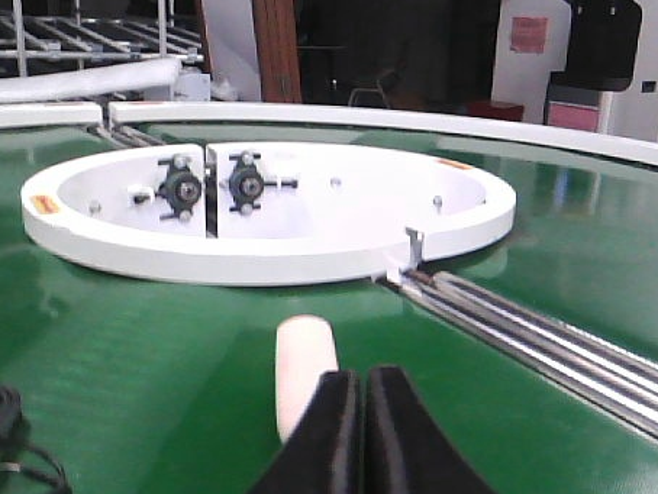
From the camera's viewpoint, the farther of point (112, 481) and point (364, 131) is point (364, 131).
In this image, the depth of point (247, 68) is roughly 226 centimetres.
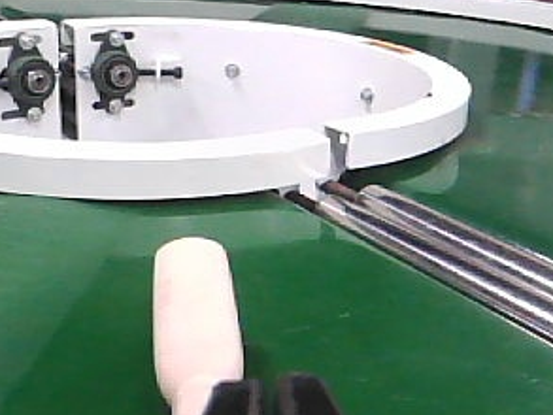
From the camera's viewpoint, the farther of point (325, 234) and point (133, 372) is point (325, 234).
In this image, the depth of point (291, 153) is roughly 73 centimetres.
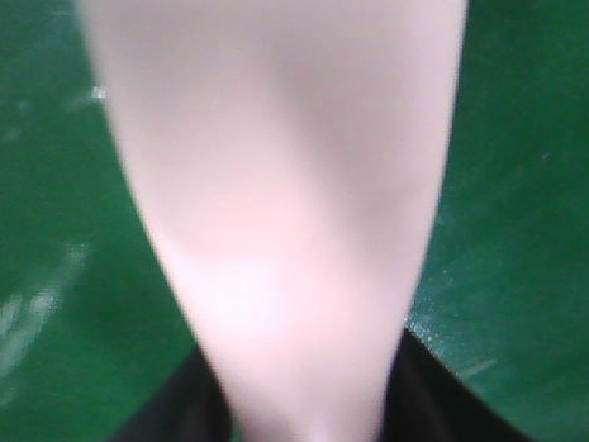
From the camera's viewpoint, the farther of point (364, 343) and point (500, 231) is point (500, 231).
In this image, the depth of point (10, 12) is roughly 12 centimetres.
